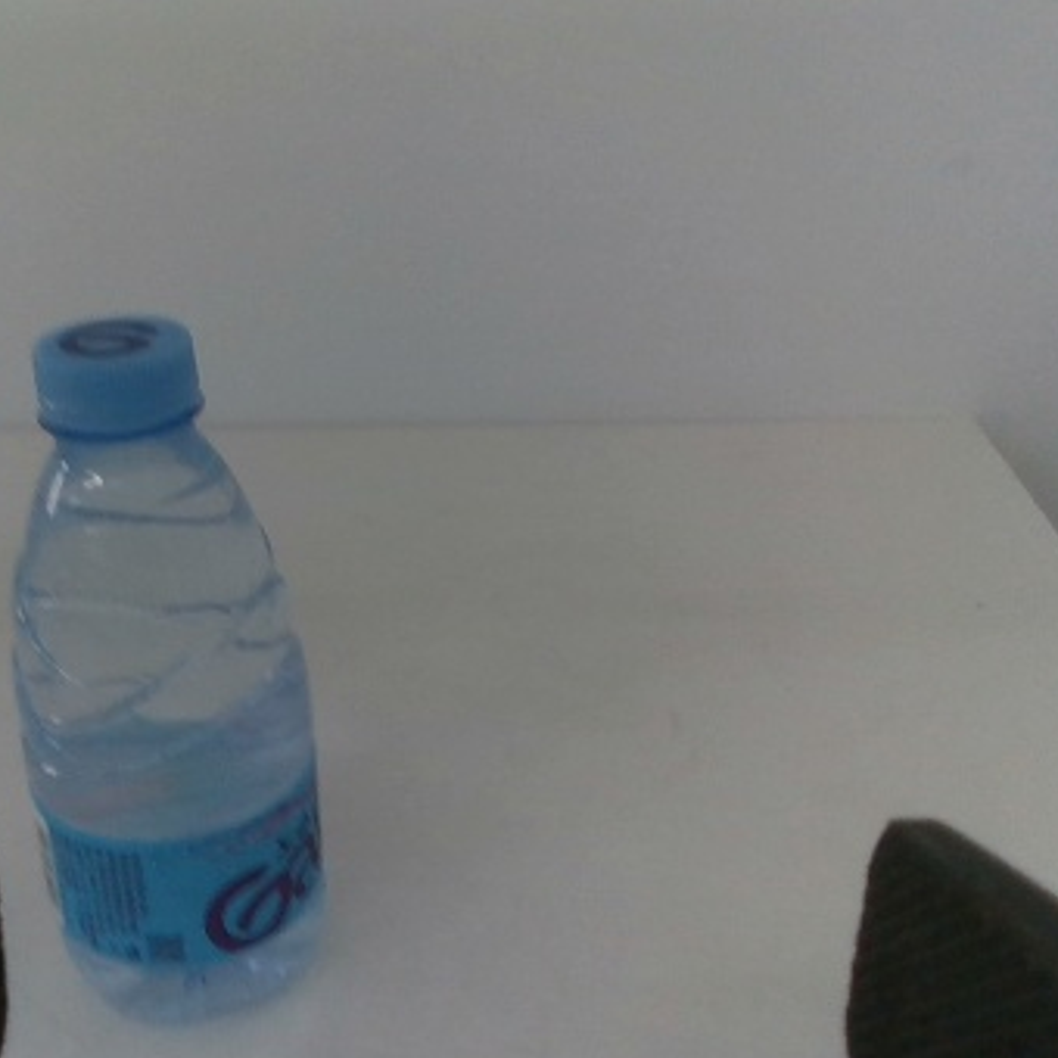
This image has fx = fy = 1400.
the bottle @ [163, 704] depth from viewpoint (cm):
28.7
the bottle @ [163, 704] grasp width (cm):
6.3
